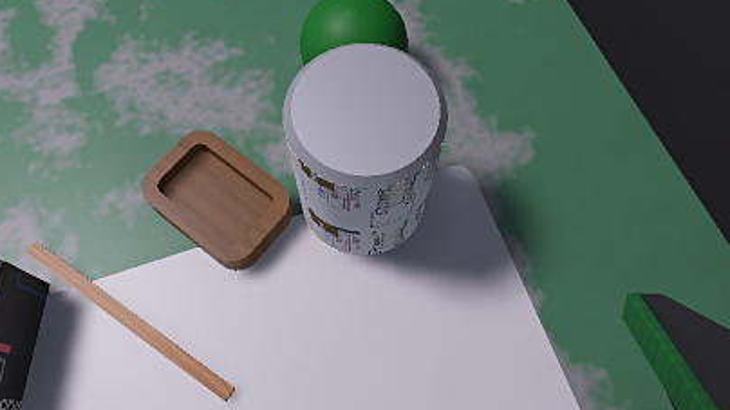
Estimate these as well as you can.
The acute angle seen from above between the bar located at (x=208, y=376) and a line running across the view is 34°.
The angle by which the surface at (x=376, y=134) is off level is 0°.
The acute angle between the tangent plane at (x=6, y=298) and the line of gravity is 0°.
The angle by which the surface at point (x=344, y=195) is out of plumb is 0°.
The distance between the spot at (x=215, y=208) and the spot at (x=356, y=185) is 13.1 cm.
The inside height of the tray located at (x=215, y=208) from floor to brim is 1.0 cm.
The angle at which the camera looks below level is 69°.
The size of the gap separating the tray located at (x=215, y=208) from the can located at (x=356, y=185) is 0.6 cm.
